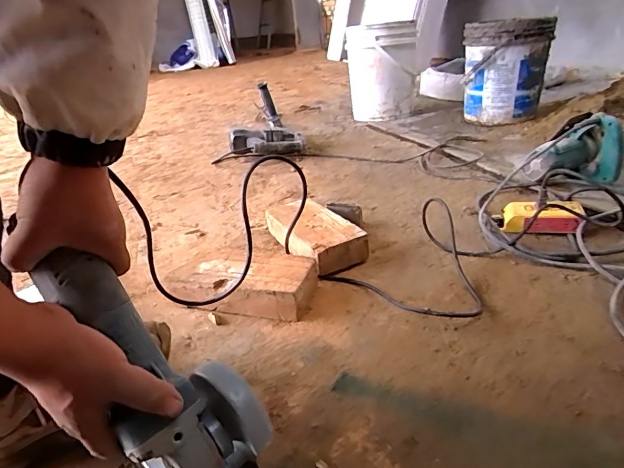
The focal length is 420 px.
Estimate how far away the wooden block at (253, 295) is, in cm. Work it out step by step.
Edge pixels: (167, 274), (315, 291)
Physical size ≈ 25.0 cm
Size in pixels = √((315 − 167)² + (291 − 274)²) = 149 px
Distance = focal length × physical size / size in pixels = 420 × 25.0 / 149 = 70.5 cm
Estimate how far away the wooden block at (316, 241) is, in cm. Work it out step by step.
Edge pixels: (277, 205), (357, 264)
Physical size ≈ 20.0 cm
Size in pixels = √((357 − 277)² + (264 − 205)²) = 99 px
Distance = focal length × physical size / size in pixels = 420 × 20.0 / 99 = 84.8 cm
